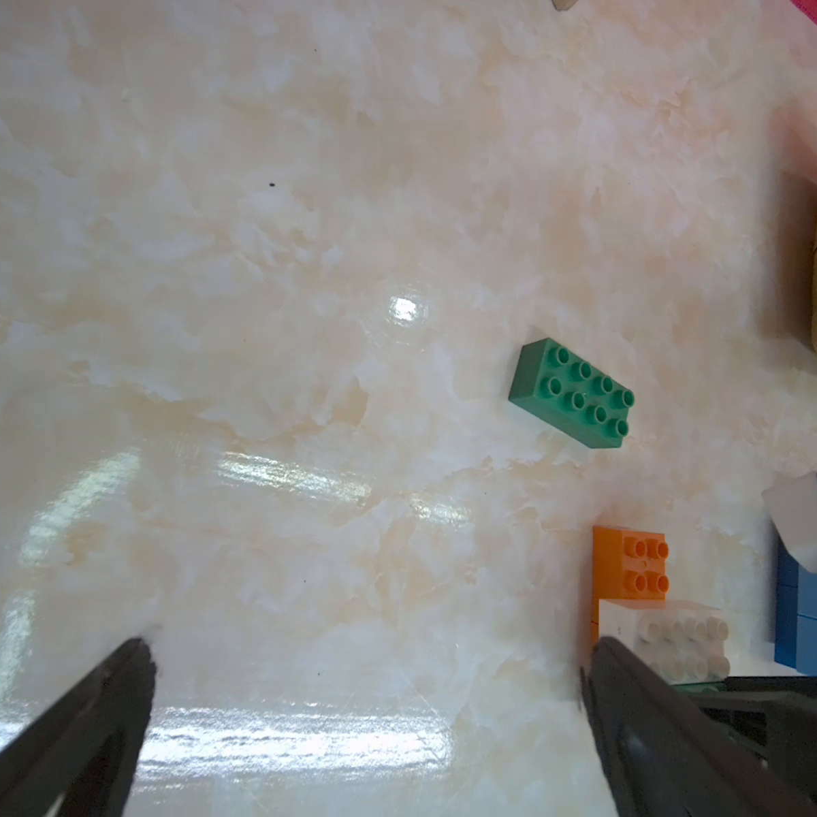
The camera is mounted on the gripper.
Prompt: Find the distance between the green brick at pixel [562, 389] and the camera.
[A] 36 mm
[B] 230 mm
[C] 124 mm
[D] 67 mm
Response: [B] 230 mm

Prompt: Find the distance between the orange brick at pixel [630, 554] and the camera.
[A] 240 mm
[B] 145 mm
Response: [A] 240 mm

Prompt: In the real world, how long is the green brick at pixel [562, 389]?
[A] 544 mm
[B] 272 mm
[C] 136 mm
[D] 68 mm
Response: [D] 68 mm

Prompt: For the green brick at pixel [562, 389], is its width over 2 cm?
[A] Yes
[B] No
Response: [A] Yes

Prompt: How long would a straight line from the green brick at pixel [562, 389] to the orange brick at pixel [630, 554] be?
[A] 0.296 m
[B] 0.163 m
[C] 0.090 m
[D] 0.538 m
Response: [C] 0.090 m

